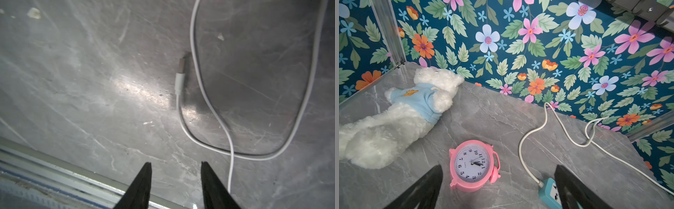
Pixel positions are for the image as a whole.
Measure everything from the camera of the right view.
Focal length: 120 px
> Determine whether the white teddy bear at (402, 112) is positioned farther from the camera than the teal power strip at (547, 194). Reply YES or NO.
NO
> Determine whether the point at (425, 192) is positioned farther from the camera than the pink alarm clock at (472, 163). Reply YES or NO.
NO
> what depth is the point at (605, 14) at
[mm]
341 mm
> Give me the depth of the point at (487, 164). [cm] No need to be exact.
29 cm
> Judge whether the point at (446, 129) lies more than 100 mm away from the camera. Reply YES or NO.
YES
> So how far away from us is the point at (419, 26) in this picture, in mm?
421 mm
